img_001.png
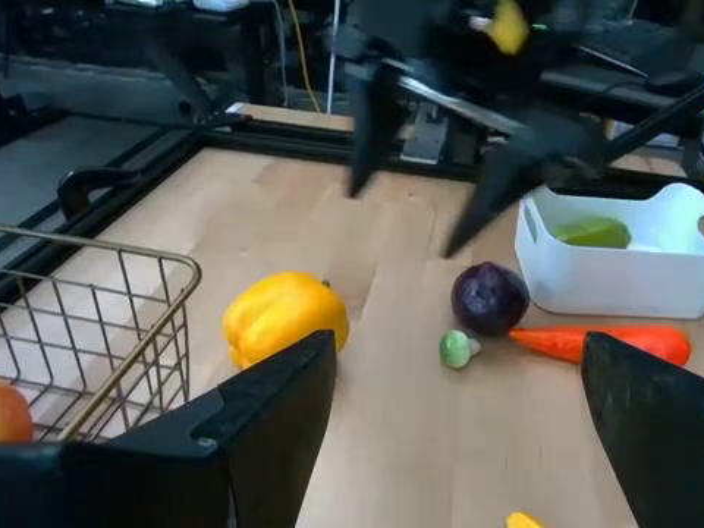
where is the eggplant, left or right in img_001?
right
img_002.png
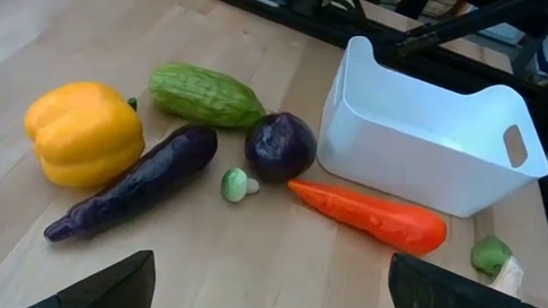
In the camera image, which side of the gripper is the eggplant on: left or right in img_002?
left
